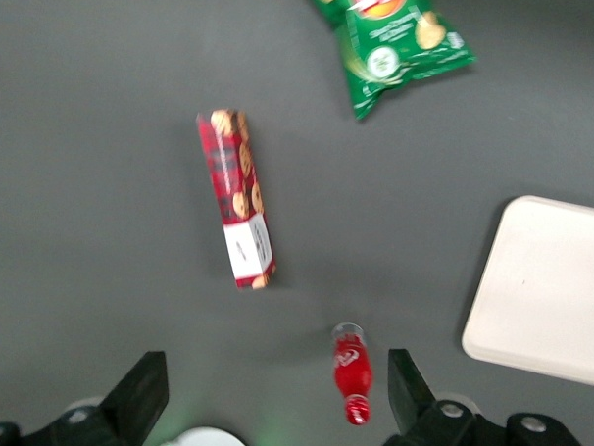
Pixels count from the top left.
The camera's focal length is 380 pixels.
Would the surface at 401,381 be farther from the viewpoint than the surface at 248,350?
nope
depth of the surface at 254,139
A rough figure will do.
It's about 56 centimetres away.
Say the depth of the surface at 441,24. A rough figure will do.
Looks like 48 centimetres.
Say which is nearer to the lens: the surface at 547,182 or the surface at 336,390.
Closer: the surface at 547,182
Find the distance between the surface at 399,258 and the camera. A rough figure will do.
Approximately 58 centimetres.
